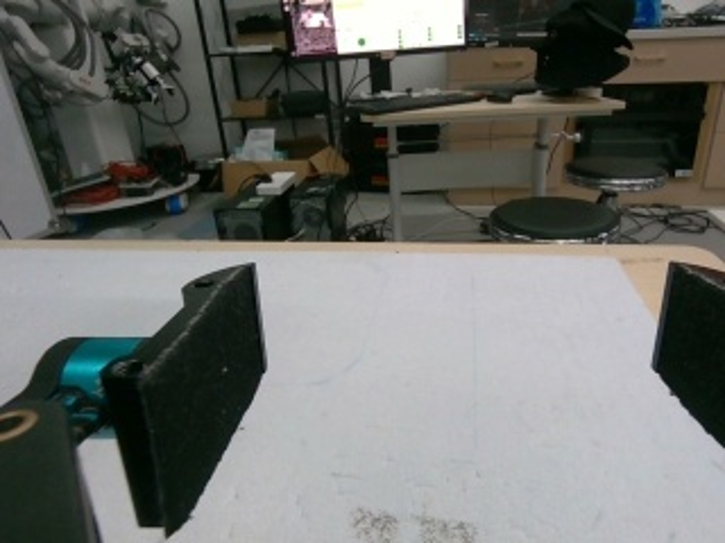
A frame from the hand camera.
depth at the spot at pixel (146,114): 3424 mm
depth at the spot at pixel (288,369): 306 mm
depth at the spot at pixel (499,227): 1174 mm
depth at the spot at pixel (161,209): 3084 mm
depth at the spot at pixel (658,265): 424 mm
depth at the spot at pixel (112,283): 451 mm
